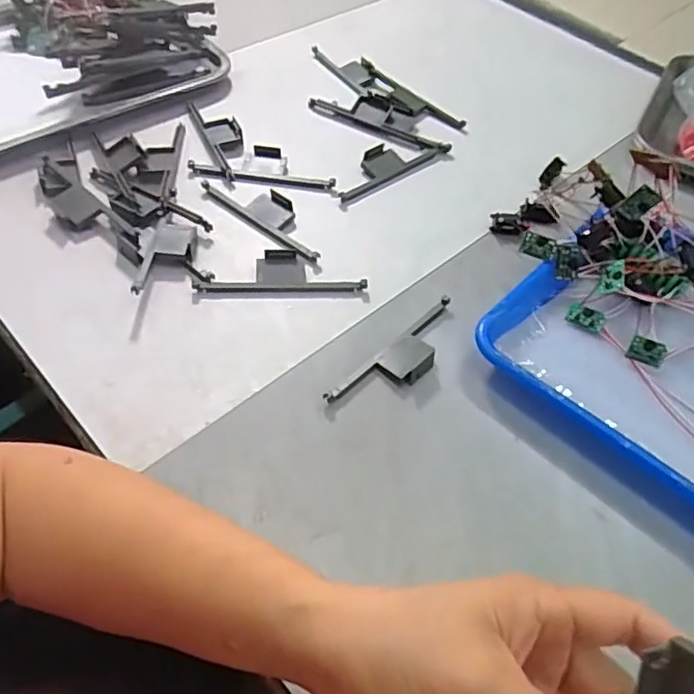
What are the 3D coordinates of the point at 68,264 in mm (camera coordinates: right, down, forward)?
(-228, -68, 478)

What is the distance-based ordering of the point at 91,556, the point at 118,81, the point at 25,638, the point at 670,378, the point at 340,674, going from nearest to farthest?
1. the point at 340,674
2. the point at 91,556
3. the point at 25,638
4. the point at 670,378
5. the point at 118,81

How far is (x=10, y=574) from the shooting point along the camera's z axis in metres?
0.281

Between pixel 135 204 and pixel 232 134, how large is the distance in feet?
0.468

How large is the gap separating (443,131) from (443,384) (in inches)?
14.11

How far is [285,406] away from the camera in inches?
16.13

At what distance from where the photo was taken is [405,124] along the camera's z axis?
648 mm

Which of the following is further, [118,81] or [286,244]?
[118,81]

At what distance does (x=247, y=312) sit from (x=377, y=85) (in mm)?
372

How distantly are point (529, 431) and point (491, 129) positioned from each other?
1.288 feet

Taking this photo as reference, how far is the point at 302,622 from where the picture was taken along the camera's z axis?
216 millimetres

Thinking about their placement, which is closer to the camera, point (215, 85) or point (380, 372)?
point (380, 372)

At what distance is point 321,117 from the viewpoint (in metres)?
0.659

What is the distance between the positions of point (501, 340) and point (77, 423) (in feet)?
1.018

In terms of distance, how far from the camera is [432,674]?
19.0cm

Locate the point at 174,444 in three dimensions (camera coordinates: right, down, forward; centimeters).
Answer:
(-11.5, 6.5, 38.9)

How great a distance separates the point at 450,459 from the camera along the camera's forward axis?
1.306ft

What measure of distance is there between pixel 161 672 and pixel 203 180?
409 millimetres

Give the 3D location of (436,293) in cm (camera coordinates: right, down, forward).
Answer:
(7.5, -4.5, 49.0)

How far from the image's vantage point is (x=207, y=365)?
426 mm

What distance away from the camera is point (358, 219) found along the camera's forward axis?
1.804ft

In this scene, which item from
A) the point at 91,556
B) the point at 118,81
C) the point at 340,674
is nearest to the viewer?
the point at 340,674

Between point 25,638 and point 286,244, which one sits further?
point 286,244
